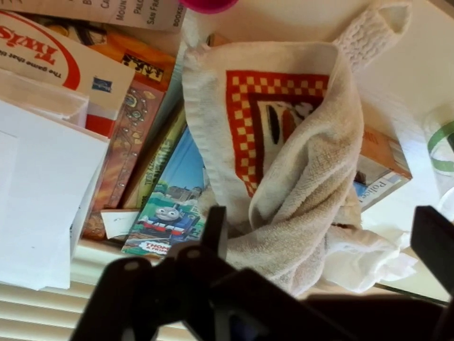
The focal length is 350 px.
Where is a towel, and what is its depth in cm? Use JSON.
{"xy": [274, 103], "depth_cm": 27.6}
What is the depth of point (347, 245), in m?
0.32
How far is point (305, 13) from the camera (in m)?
0.28
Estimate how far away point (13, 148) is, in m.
0.23
